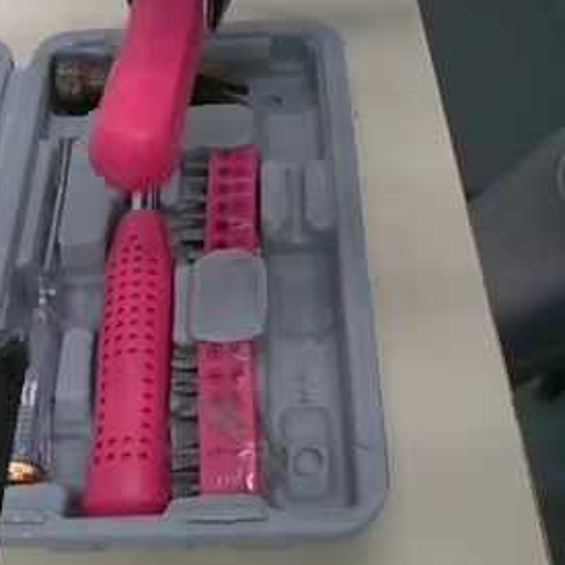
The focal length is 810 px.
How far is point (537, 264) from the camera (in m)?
0.397
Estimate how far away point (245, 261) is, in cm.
24.7
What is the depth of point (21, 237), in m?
0.259
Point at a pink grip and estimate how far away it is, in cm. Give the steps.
Location: (151, 79)
Edge pixels: (118, 53), (195, 73)
Apparent span = sqrt((195 - 118)^2 + (73 - 53)^2) = 80 px
True span: about 2.0 cm
Depth = focal length * true span / apparent span = 810 * 2.0 / 80 = 20.2 cm
